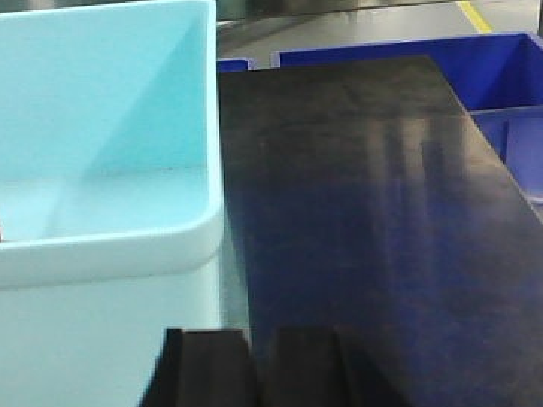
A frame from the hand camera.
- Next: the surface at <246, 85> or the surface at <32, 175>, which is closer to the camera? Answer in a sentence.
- In the comparison between the surface at <246, 85> and the surface at <32, 175>, the closer to the camera is the surface at <32, 175>.
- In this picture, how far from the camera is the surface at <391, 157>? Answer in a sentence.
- The surface at <391, 157> appears at a camera distance of 44.5 cm.
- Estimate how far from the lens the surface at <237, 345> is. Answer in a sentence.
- The camera sees the surface at <237, 345> at a depth of 10.9 cm.
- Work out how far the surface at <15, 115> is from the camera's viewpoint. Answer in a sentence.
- Measured from the camera, the surface at <15, 115> is 41.6 cm away.
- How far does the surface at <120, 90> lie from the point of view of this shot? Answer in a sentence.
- The camera sees the surface at <120, 90> at a depth of 41.5 cm.
